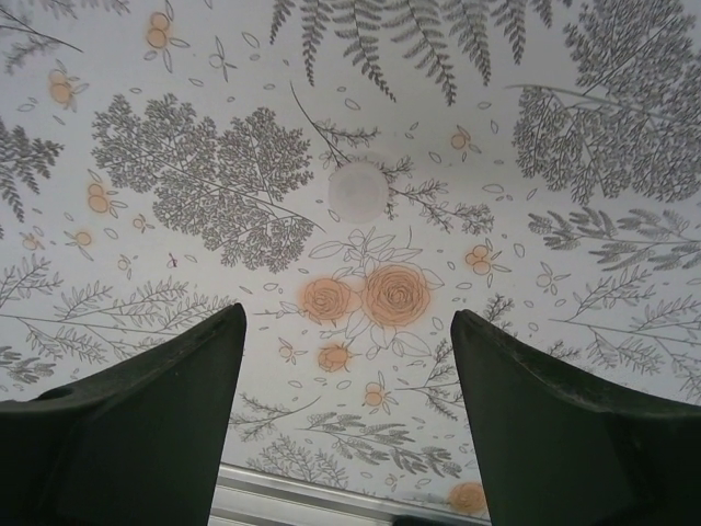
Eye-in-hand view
Do you know how wide the white cap at pixel (358, 190) is?
a: 0.7 inches b: 1.3 inches c: 2.3 inches
b
Find the depth of the white cap at pixel (358, 190).
a: 9.3 inches b: 20.1 inches
a
In this picture, how far from the camera is the counter at pixel (570, 132)?
a: 8.8 inches b: 15.0 inches c: 5.1 inches
a
